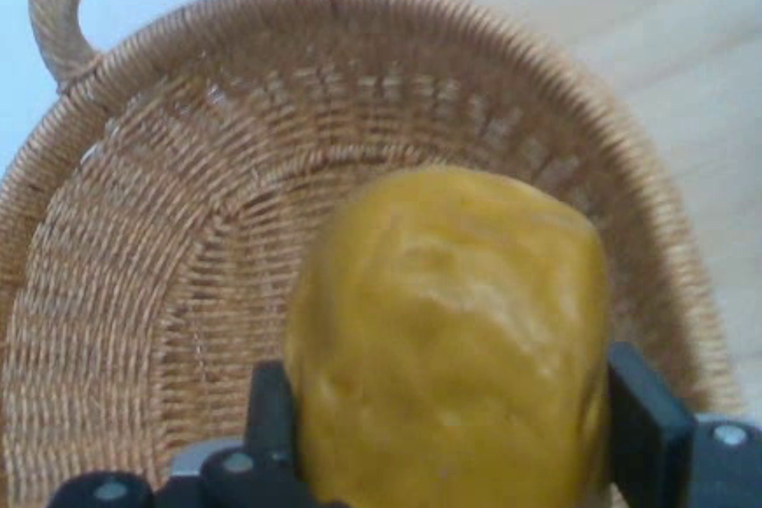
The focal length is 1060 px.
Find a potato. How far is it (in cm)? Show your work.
Position in the image: (451, 356)
Opposite edges: (286, 369), (606, 369)
Size in the image = 606 - 286 = 320 px
Real size ≈ 4.9 cm
Distance = focal length × real size / size in the image = 1060 × 4.9 / 320 = 16.2 cm
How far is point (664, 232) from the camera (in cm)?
27.5
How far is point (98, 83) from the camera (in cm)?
37.4
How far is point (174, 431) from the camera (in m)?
0.414
